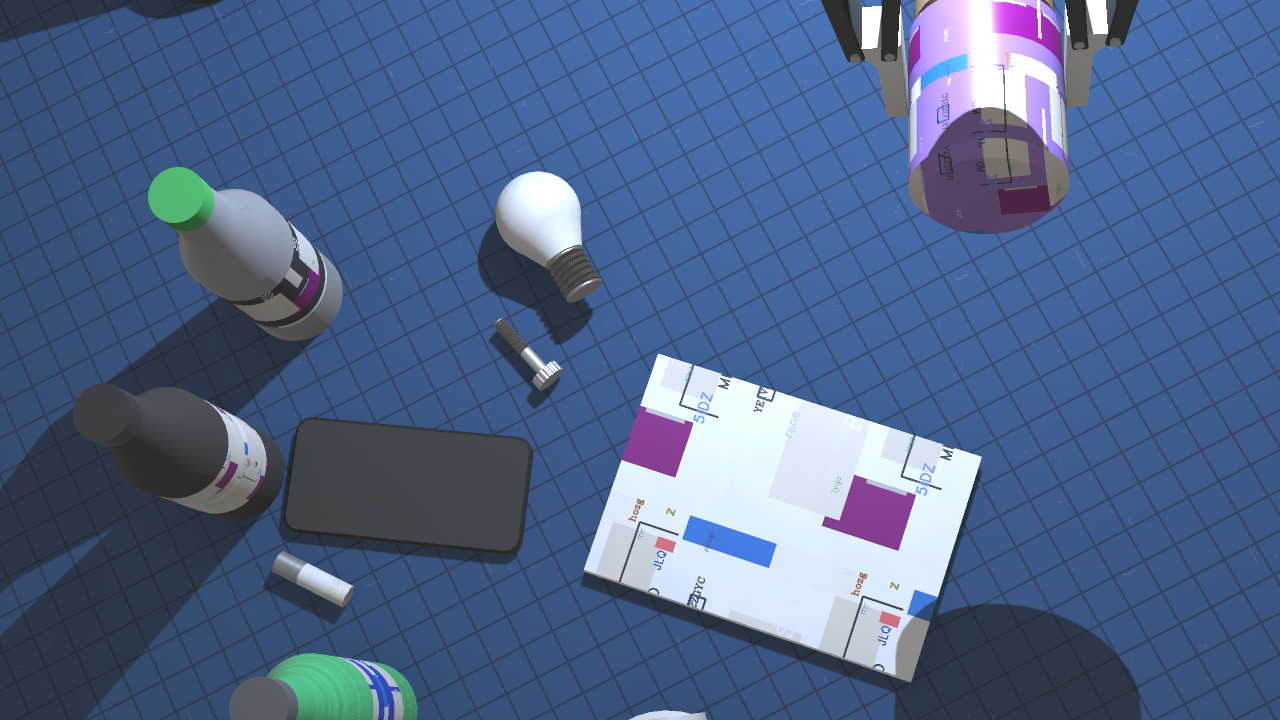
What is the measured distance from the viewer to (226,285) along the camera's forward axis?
1.066 meters

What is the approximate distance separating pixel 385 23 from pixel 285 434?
0.905 ft

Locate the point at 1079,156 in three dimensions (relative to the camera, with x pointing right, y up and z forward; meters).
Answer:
(0.272, 0.126, 1.182)

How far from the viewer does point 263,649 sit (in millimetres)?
1171

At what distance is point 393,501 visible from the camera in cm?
117.2

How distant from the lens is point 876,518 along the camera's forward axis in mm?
1142

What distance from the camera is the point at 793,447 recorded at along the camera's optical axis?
1155mm

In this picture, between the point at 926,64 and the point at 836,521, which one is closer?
the point at 926,64

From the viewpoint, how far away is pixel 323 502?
1176mm

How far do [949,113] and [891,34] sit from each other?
0.045m

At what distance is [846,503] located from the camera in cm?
114.5

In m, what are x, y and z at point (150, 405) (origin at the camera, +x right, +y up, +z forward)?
(-0.258, -0.024, 1.006)

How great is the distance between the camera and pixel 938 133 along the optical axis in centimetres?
83.5

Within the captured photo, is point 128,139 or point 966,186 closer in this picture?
point 966,186

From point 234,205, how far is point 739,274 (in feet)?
1.052

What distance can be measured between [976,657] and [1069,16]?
1.507ft
